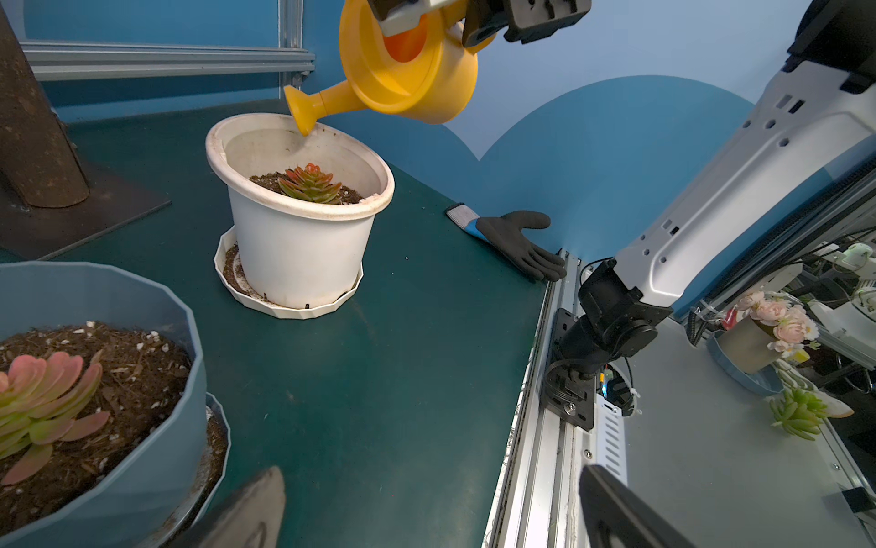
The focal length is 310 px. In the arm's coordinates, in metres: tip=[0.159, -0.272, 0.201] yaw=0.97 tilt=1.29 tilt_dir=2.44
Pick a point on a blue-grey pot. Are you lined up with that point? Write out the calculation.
Blue-grey pot: pixel (155, 380)
Going straight down, the gripper lands: below the image
Offset right in the image ≈ -0.136 m
Offset up in the image ≈ 0.064 m
Image right, in the arm's axes = (cos(yaw), sin(yaw)) = (cos(0.97), sin(0.97)) = (0.565, 0.825)
Image up, in the arm's axes = (-sin(yaw), cos(yaw)) = (-0.825, 0.565)
Move = offset right × image right + offset up × image up = -0.136 × (0.565, 0.825) + 0.064 × (-0.825, 0.565) = (-0.130, -0.076) m
Target = tip + move = (0.159, -0.272) + (-0.130, -0.076) = (0.029, -0.348) m
Distance to move = √((-0.130)² + (-0.076)²) = 0.151 m
Lined up (within 0.02 m)? 0.151 ≥ 0.02, so no
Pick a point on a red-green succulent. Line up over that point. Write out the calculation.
Red-green succulent: pixel (310, 184)
Going straight down, the gripper lands: below the image
Offset right in the image ≈ -0.104 m
Offset up in the image ≈ 0.257 m
Image right, in the arm's axes = (cos(yaw), sin(yaw)) = (cos(0.97), sin(0.97)) = (0.565, 0.825)
Image up, in the arm's axes = (-sin(yaw), cos(yaw)) = (-0.825, 0.565)
Move = offset right × image right + offset up × image up = -0.104 × (0.565, 0.825) + 0.257 × (-0.825, 0.565) = (-0.271, 0.059) m
Target = tip + move = (0.159, -0.272) + (-0.271, 0.059) = (-0.112, -0.213) m
Distance to move = √((-0.271)² + 0.059²) = 0.277 m
Lined up already (within 0.02 m)? 0.277 ≥ 0.02, so no
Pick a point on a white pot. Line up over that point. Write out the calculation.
White pot: pixel (303, 251)
Going straight down, the gripper lands: below the image
Offset right in the image ≈ -0.092 m
Offset up in the image ≈ 0.198 m
Image right, in the arm's axes = (cos(yaw), sin(yaw)) = (cos(0.97), sin(0.97)) = (0.565, 0.825)
Image up, in the arm's axes = (-sin(yaw), cos(yaw)) = (-0.825, 0.565)
Move = offset right × image right + offset up × image up = -0.092 × (0.565, 0.825) + 0.198 × (-0.825, 0.565) = (-0.215, 0.036) m
Target = tip + move = (0.159, -0.272) + (-0.215, 0.036) = (-0.056, -0.236) m
Distance to move = √((-0.215)² + 0.036²) = 0.218 m
Lined up already (within 0.02 m)? 0.218 ≥ 0.02, so no
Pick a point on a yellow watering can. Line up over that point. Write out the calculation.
Yellow watering can: pixel (413, 70)
Going straight down, the gripper lands: below the image
Offset right in the image ≈ -0.032 m
Offset up in the image ≈ 0.259 m
Image right, in the arm's axes = (cos(yaw), sin(yaw)) = (cos(0.97), sin(0.97)) = (0.565, 0.825)
Image up, in the arm's axes = (-sin(yaw), cos(yaw)) = (-0.825, 0.565)
Move = offset right × image right + offset up × image up = -0.032 × (0.565, 0.825) + 0.259 × (-0.825, 0.565) = (-0.232, 0.120) m
Target = tip + move = (0.159, -0.272) + (-0.232, 0.120) = (-0.073, -0.152) m
Distance to move = √((-0.232)² + 0.120²) = 0.261 m
Lined up already (within 0.02 m)? 0.261 ≥ 0.02, so no
